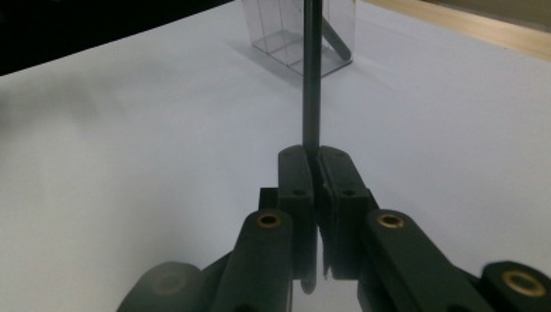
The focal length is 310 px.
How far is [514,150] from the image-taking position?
20.6 cm

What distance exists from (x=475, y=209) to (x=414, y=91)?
0.127 meters

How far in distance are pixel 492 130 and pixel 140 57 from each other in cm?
40.4

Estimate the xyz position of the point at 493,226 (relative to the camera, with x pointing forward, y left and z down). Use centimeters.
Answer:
(17.1, -12.5, 4.0)

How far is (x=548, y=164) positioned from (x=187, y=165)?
0.255m

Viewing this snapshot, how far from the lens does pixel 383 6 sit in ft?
1.489

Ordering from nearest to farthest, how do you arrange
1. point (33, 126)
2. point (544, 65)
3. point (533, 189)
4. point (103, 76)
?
point (533, 189)
point (544, 65)
point (33, 126)
point (103, 76)

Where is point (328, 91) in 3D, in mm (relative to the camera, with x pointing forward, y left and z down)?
(289, -50, -62)

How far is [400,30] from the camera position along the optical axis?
352mm

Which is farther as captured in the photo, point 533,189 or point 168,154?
point 168,154

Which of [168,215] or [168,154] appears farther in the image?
[168,154]

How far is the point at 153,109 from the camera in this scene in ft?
1.030

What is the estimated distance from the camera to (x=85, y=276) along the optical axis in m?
0.192

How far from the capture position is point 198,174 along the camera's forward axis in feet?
0.785

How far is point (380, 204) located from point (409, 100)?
0.113 m

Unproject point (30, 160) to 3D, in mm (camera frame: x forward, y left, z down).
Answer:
(286, 226, 4)

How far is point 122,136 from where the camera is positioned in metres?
0.290

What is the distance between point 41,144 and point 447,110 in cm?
37.1

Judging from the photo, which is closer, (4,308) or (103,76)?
(4,308)

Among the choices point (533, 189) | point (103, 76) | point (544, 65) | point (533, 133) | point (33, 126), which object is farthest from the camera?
point (103, 76)

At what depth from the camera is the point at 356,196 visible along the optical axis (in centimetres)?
6.6

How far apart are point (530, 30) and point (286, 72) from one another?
29.9 centimetres

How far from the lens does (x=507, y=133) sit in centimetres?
21.8
